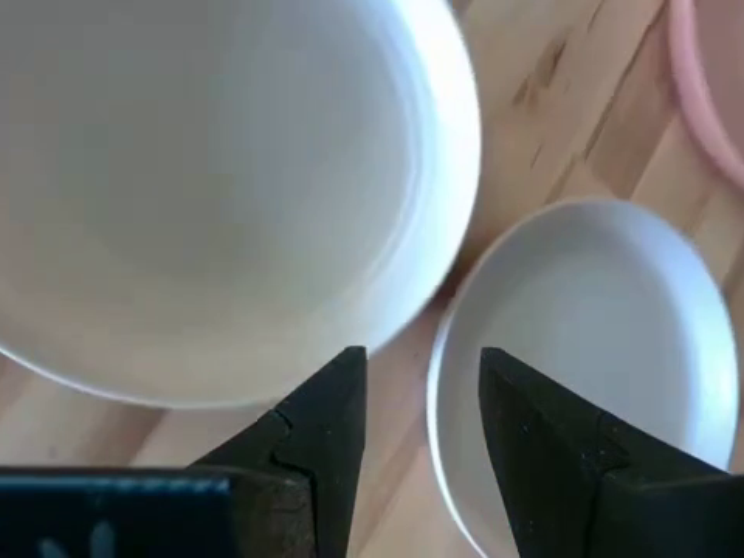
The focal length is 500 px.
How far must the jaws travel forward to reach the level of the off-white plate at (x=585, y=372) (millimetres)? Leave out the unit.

131

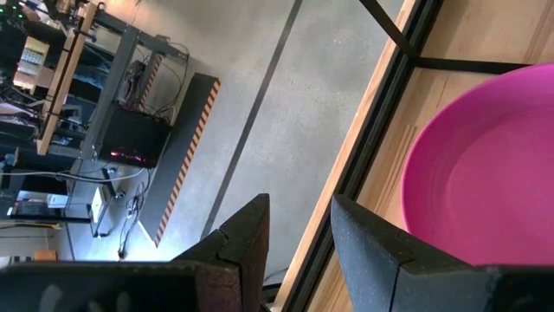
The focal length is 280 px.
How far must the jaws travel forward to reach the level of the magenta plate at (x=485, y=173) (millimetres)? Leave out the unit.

119

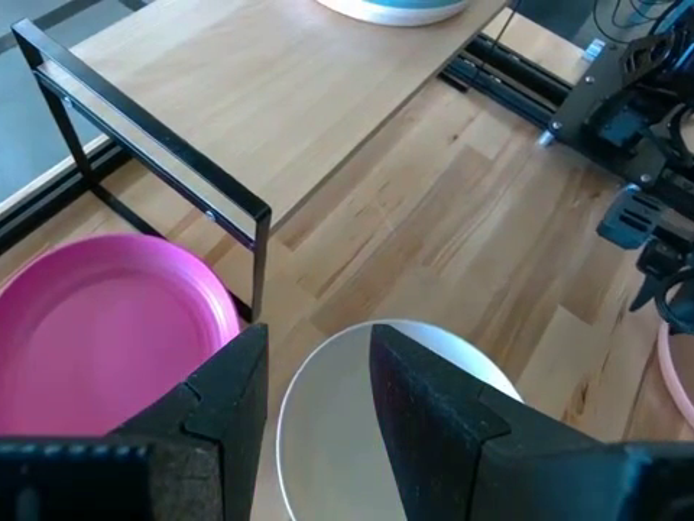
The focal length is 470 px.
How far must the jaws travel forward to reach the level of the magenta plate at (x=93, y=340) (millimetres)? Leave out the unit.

234

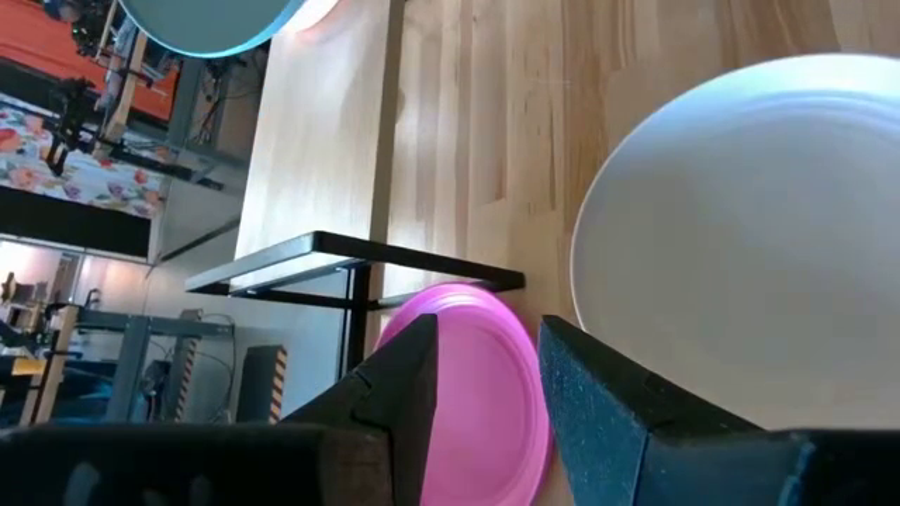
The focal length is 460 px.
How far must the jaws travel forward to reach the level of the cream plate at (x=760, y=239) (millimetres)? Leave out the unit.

139

